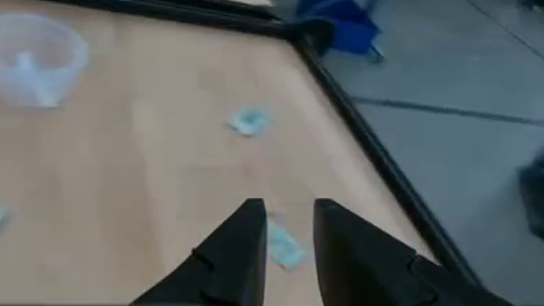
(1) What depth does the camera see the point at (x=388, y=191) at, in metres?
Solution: Roughly 0.552 m.
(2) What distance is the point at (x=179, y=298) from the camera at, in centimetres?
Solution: About 6.0 cm from the camera.
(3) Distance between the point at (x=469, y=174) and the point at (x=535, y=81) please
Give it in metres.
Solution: 2.162 m or so.
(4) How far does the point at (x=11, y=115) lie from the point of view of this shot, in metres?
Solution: Close to 0.400 m.
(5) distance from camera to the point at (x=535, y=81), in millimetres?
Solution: Close to 3995 mm.
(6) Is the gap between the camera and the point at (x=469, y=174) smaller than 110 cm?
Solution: No.
